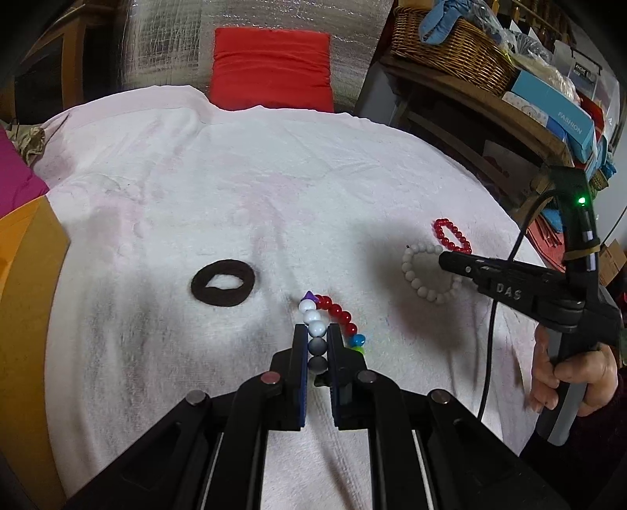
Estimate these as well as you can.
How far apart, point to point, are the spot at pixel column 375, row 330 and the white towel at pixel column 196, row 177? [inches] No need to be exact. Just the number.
10
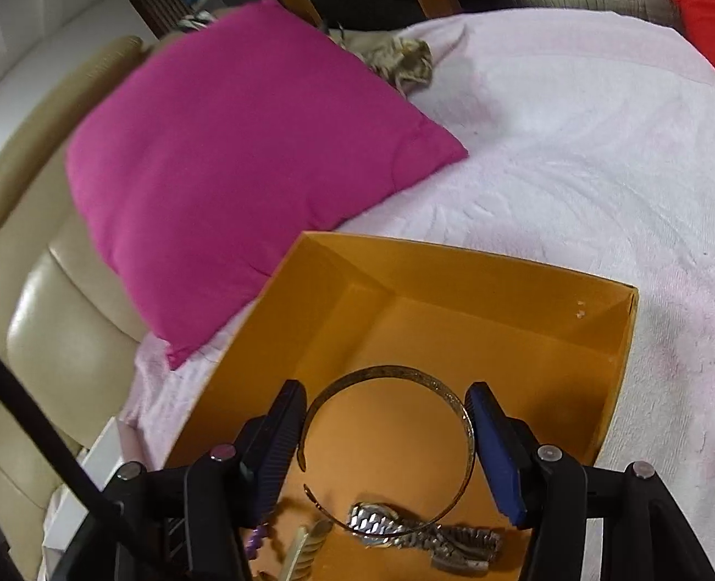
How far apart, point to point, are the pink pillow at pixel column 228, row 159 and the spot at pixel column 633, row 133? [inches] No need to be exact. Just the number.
15
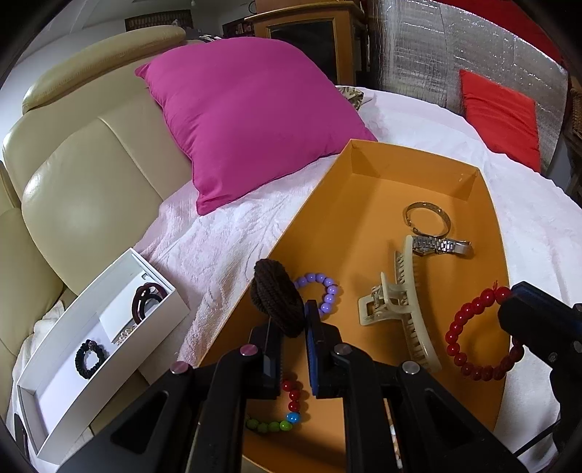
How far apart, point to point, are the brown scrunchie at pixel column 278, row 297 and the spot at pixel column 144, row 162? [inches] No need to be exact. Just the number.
14
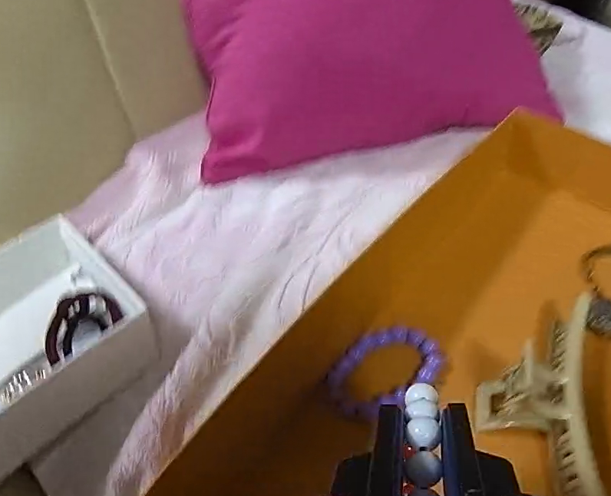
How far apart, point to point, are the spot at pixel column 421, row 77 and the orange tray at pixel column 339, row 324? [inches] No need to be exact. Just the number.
10
